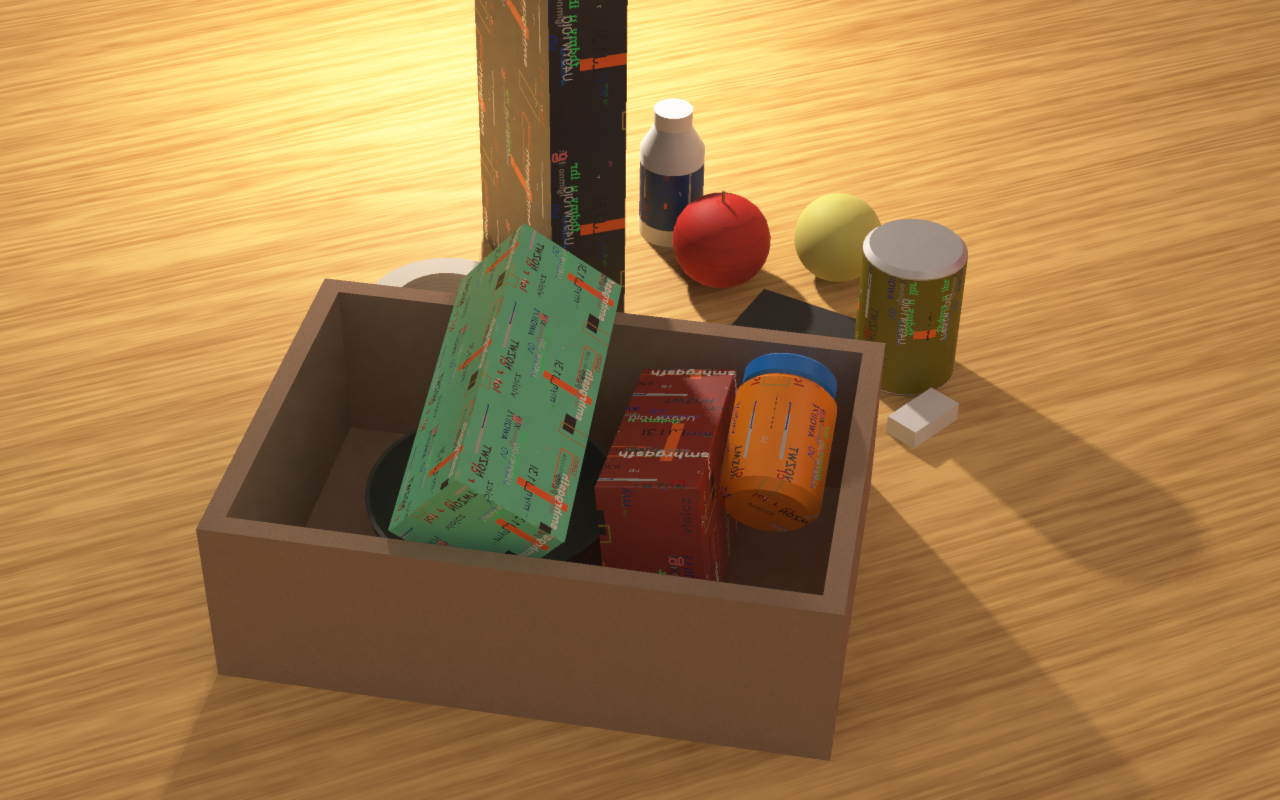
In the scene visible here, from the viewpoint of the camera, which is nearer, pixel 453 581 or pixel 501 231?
pixel 453 581

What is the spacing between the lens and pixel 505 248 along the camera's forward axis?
4.435ft

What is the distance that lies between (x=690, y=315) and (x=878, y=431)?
19.0cm

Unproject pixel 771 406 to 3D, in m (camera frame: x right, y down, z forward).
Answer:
(0.081, 0.004, 1.330)

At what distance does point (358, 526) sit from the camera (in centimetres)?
144.0

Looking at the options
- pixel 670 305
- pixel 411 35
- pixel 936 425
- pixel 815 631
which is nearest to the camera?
pixel 815 631

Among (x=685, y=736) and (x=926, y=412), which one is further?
(x=926, y=412)

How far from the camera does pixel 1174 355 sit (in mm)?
1606

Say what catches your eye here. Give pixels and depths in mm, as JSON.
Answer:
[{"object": "jar", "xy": [779, 443], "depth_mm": 1315}, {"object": "ball", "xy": [834, 236], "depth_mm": 1629}]

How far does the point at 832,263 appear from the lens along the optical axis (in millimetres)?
1637

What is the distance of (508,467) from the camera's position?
48.86 inches

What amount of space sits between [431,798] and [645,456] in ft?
0.786

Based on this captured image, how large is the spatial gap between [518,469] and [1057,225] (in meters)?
0.667

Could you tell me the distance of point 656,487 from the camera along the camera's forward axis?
1.274 metres

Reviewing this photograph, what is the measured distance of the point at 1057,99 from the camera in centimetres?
189.9

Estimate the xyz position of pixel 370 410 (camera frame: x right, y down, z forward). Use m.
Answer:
(-0.188, 0.007, 1.509)

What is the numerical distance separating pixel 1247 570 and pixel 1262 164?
51.9 centimetres

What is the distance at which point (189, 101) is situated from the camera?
6.159 feet
